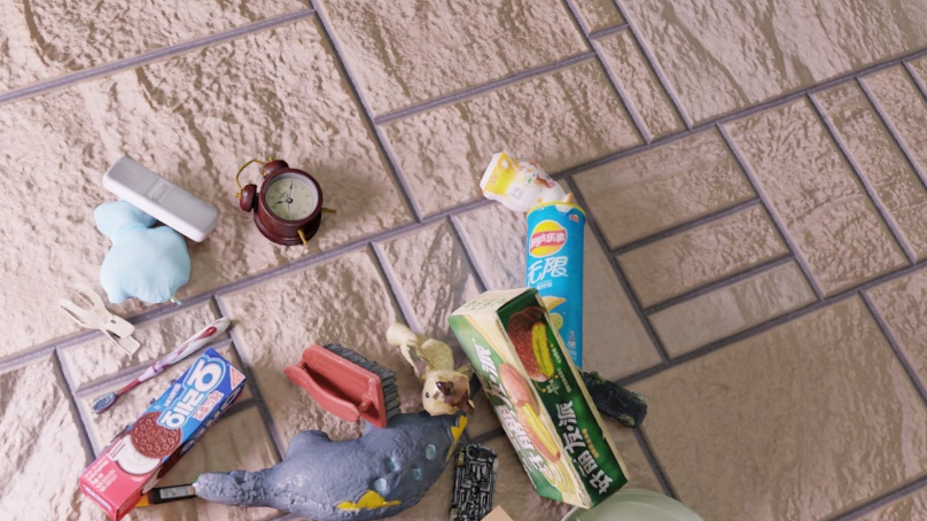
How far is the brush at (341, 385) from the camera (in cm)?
115.5
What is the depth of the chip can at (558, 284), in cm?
124.0
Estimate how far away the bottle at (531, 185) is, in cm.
129.2
